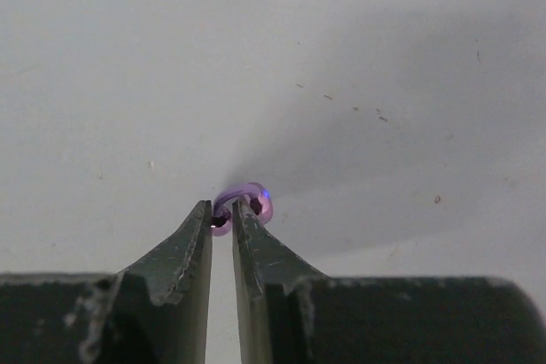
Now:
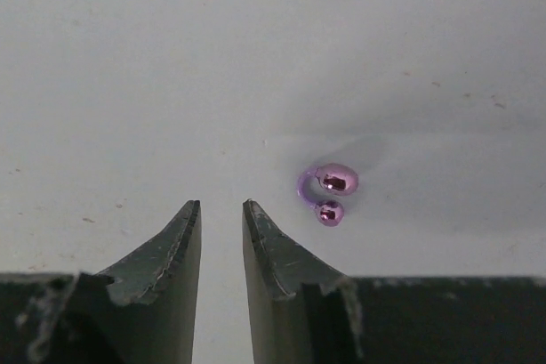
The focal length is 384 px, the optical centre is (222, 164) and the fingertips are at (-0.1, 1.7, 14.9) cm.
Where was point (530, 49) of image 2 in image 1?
[407, 65]
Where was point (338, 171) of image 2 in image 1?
[249, 188]
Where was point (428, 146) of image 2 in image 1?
[323, 159]
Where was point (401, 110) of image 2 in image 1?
[298, 124]
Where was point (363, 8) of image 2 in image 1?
[258, 14]
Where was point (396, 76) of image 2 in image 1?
[291, 89]
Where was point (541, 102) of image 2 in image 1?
[415, 116]
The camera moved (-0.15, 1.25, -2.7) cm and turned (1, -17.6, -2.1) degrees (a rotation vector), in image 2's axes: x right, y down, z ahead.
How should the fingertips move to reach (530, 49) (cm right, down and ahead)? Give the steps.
Same point in image 1: (407, 65)
Lens distortion: small
Corrected for the turn = (407, 65) rotated by (-1, 17.6, 2.1) degrees = (587, 60)
Disparity in x = 587 - 530 = 57 px
Pixels from centre = 587 - 222 = 365 px
Depth = (focal length * move right - pixels from centre * move ahead) / disparity = (384 * (-0.15) - 365 * (-2.7)) / 57 = (-57.6 - (-985.5)) / 57 = 927.9 / 57 = 16.3 cm
Right of the camera ~ 13.3 cm
Down from the camera ~ -5.0 cm
From the fingertips = (right, down, depth) - fingertips = (13.3, -5.0, 16.3) - (-0.1, 1.7, 14.9) = (13.4, -6.7, 1.4) cm
Would the fingertips close on that exact spot? no
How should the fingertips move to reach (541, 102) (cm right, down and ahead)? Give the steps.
Same point in image 1: (415, 116)
Lens distortion: small
Corrected for the turn = (415, 116) rotated by (-1, 17.6, 2.1) degrees = (598, 123)
Disparity in x = 598 - 541 = 57 px
Pixels from centre = 598 - 222 = 376 px
Depth = (focal length * move right - pixels from centre * move ahead) / disparity = (384 * (-0.15) - 376 * (-2.7)) / 57 = (-57.6 - (-1015.2)) / 57 = 957.6 / 57 = 16.8 cm
Right of the camera ~ 14.1 cm
Down from the camera ~ -2.8 cm
From the fingertips = (right, down, depth) - fingertips = (14.1, -2.8, 16.8) - (-0.1, 1.7, 14.9) = (14.2, -4.5, 1.9) cm
Would the fingertips close on that exact spot? no
